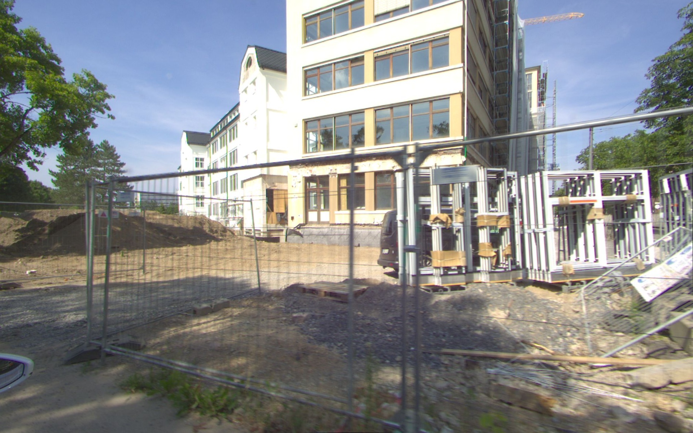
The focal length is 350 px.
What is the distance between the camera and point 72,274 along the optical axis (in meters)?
9.47

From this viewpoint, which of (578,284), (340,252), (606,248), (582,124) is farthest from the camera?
(340,252)

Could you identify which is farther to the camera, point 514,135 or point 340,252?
point 340,252

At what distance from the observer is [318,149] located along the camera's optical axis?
1048 inches

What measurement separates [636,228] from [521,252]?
9.92ft

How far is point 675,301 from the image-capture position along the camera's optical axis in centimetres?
461

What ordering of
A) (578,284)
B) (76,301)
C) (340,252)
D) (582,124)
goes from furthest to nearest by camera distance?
(340,252) → (578,284) → (76,301) → (582,124)

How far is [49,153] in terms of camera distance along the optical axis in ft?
63.3

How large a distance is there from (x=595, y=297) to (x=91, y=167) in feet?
272

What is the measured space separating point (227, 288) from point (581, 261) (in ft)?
27.0

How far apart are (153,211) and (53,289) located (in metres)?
27.9

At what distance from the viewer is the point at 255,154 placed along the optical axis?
132ft

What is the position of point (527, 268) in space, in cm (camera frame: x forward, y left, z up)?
(809, -412, -99)

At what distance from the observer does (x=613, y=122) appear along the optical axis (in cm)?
182

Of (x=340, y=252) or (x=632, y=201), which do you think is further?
(x=340, y=252)

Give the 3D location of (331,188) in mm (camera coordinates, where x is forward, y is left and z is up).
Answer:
(25920, 1110, 2461)

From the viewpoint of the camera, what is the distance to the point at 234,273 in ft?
35.3

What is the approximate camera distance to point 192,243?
20.1 meters

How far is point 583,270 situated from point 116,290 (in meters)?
10.5

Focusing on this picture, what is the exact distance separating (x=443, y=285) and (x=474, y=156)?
65.5ft

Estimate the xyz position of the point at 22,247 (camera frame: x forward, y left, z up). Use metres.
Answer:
(16.78, 15.38, -1.13)

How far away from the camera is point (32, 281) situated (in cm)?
911

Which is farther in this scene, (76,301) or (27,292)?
(27,292)
